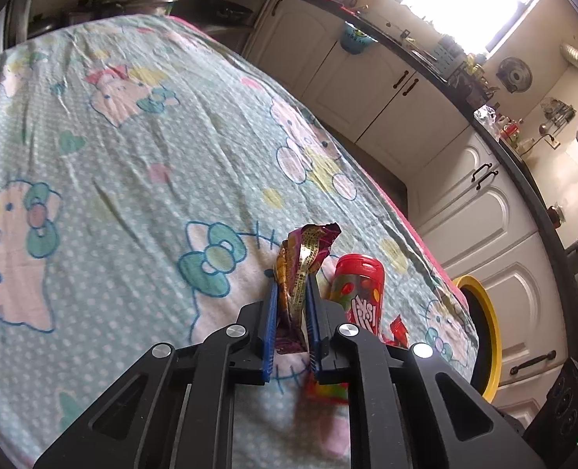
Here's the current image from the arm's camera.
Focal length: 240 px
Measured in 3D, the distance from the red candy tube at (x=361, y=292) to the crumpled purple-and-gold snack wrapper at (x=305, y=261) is 39 millimeters.
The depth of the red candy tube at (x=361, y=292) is 129 millimeters.
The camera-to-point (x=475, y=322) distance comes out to 395 millimeters.
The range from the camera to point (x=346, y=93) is 1112 millimeters.
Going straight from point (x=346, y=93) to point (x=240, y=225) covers 1275 millimeters.
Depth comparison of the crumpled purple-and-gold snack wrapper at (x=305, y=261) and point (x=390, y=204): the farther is point (x=390, y=204).
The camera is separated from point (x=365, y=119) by 1184 millimeters.
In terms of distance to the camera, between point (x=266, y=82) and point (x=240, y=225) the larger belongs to point (x=266, y=82).
